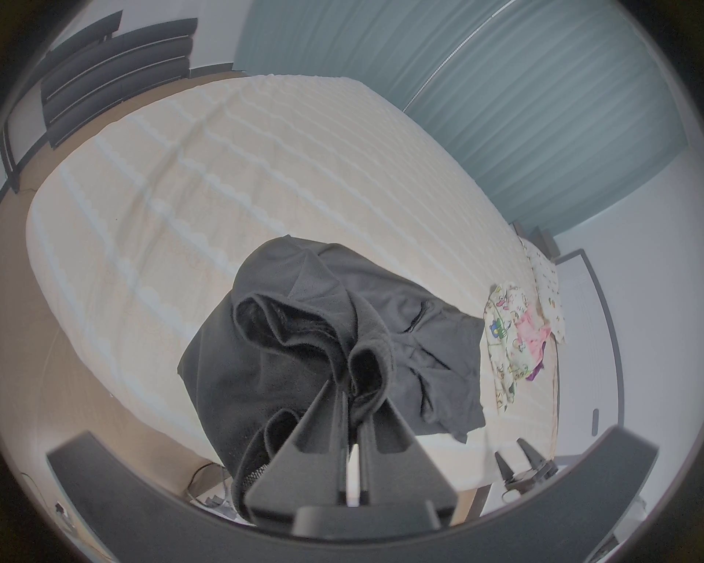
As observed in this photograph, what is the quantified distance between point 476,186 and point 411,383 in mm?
1216

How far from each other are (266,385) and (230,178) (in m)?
0.255

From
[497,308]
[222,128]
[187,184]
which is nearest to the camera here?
[187,184]

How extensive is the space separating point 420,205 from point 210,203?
42.3cm

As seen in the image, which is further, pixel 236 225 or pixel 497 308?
pixel 497 308

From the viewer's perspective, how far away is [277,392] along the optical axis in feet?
0.489

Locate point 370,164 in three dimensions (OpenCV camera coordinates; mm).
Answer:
(46, -264, 387)

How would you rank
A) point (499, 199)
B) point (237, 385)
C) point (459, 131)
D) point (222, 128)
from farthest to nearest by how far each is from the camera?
point (499, 199), point (459, 131), point (222, 128), point (237, 385)

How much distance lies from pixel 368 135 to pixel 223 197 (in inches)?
17.89

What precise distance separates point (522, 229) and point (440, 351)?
1.784 m

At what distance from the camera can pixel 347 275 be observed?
0.228 meters

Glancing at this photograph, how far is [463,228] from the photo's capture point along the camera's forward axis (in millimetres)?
521

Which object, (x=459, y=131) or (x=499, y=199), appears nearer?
(x=459, y=131)

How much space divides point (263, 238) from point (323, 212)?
0.100m

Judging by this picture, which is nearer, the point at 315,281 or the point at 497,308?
the point at 315,281

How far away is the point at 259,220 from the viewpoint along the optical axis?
0.699 feet

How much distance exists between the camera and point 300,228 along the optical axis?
9.39 inches

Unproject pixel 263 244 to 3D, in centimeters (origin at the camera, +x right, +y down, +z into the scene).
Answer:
(-9.9, -4.3, 20.4)

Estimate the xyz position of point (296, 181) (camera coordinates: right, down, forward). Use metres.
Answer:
(-0.083, -0.153, 0.263)

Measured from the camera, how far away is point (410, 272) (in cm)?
31.6

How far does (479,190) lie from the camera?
93.3 centimetres

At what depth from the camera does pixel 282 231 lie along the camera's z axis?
8.82 inches

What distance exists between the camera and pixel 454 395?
0.252 m
